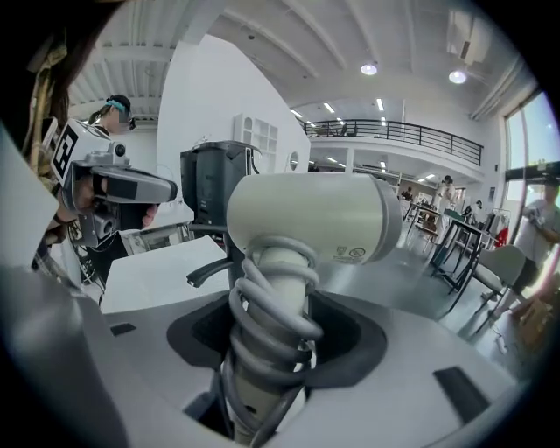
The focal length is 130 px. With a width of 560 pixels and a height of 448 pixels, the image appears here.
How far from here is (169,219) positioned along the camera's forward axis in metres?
0.68

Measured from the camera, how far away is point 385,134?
3393 millimetres

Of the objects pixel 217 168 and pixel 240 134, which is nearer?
pixel 217 168

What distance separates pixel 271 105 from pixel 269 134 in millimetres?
754

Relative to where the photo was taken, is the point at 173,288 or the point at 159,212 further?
the point at 159,212

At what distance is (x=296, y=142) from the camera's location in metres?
3.17

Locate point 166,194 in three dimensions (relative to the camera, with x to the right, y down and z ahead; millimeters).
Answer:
(-119, -33, 114)

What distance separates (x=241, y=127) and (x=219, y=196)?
1641mm

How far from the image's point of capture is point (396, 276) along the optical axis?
103.4 centimetres

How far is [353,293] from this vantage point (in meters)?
0.88

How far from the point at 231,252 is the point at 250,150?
1.26 metres

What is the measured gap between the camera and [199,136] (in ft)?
5.17

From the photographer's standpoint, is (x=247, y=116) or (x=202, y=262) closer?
(x=202, y=262)

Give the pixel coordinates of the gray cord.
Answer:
(272,306)

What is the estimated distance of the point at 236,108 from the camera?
1.83 m

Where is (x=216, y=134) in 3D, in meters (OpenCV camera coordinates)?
(-1.012, -1.519, 1.805)

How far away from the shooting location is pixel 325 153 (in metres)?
5.52

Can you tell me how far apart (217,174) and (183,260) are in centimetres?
92.7
